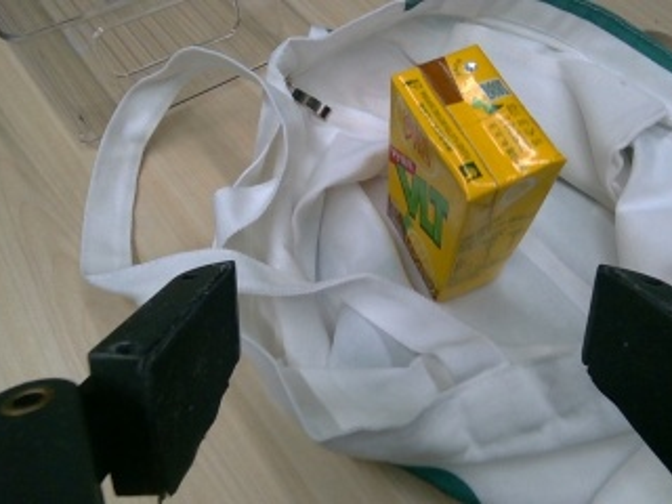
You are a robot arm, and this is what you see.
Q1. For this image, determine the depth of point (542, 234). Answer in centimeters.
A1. 26.3 cm

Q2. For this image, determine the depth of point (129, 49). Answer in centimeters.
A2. 33.9 cm

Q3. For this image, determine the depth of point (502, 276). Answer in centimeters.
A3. 25.0 cm

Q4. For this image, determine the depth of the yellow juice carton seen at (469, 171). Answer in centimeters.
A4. 15.4 cm

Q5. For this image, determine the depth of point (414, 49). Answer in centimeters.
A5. 29.8 cm

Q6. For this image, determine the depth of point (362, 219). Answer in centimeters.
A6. 24.5 cm

